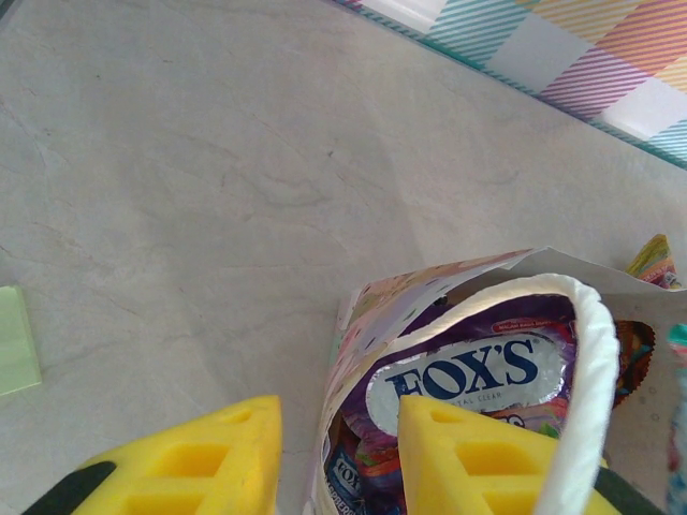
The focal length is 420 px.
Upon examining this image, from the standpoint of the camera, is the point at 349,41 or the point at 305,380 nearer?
the point at 305,380

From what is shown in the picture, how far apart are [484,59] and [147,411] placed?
0.548 m

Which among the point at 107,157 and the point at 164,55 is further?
the point at 164,55

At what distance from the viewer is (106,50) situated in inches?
15.63

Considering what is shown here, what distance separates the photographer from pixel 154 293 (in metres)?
0.354

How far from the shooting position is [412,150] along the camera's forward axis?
469mm

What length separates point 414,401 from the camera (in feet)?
0.277

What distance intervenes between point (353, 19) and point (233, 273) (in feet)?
1.104

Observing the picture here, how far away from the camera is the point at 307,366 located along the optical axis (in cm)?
37.6

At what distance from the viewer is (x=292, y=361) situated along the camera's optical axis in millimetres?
373

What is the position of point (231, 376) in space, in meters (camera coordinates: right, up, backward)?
(-0.089, -0.099, -0.355)

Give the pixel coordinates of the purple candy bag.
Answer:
[462,370]

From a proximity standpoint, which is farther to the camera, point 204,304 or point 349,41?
point 349,41

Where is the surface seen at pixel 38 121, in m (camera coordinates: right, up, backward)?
(-0.261, 0.120, -0.363)

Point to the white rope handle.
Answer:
(596,354)

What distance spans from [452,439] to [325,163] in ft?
1.269

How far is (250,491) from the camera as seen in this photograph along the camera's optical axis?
64mm

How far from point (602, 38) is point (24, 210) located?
61.3cm

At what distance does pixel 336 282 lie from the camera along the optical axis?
0.404 meters
